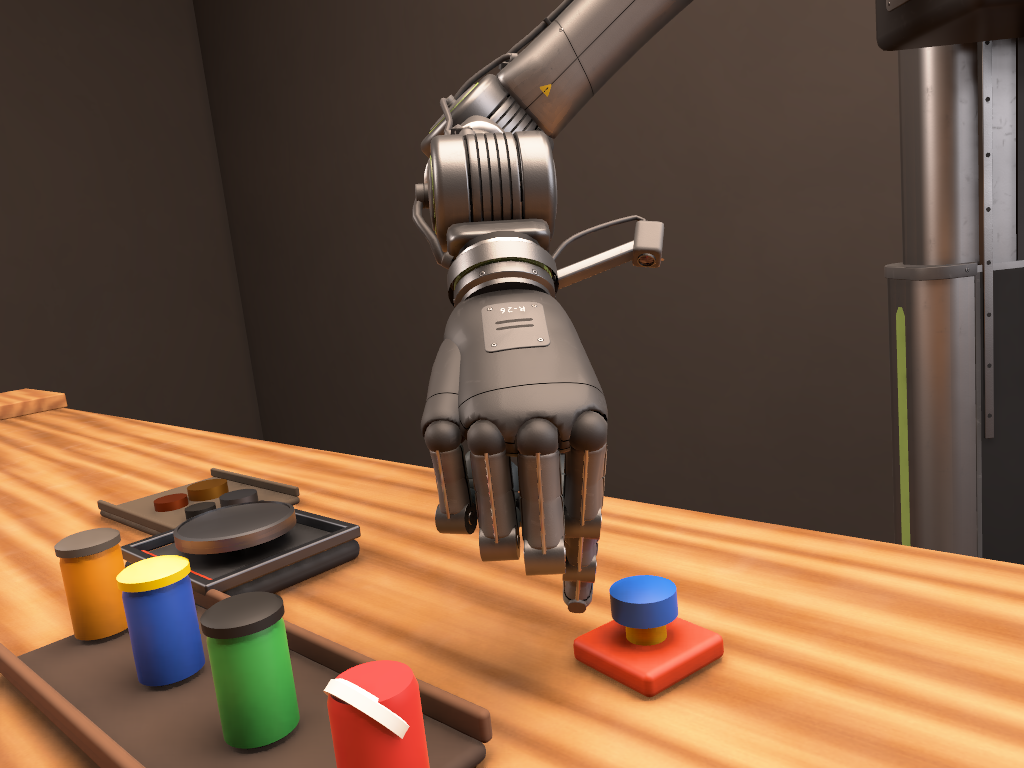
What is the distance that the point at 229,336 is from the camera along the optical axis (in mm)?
3525

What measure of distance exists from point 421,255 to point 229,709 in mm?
2395

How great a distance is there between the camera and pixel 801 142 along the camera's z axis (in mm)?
1776

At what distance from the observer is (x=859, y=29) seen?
5.421 ft

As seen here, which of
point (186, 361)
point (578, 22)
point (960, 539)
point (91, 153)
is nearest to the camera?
point (578, 22)

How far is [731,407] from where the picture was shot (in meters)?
2.019

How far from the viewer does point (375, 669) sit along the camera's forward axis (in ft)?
1.078

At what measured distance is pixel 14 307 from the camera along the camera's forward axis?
2.917 meters

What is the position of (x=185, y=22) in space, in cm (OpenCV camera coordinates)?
(-134.9, -149.3, 333.2)

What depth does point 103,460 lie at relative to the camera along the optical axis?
3.678 ft

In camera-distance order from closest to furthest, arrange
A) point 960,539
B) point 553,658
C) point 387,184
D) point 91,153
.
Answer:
1. point 553,658
2. point 960,539
3. point 387,184
4. point 91,153

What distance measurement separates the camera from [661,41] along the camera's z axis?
195.5 centimetres

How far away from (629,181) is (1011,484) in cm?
132.7

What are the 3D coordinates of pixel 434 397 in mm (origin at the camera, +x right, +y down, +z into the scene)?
(-39, 7, 405)

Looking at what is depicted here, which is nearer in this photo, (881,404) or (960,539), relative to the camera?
(960,539)

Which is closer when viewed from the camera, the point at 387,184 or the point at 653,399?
the point at 653,399

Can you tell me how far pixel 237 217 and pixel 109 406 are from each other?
939 mm

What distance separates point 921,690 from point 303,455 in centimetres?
78.5

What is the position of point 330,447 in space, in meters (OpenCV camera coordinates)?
(-0.742, 0.260, 3.299)

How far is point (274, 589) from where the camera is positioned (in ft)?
1.921

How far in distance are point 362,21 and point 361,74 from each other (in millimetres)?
164

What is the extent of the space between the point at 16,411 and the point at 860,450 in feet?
5.894
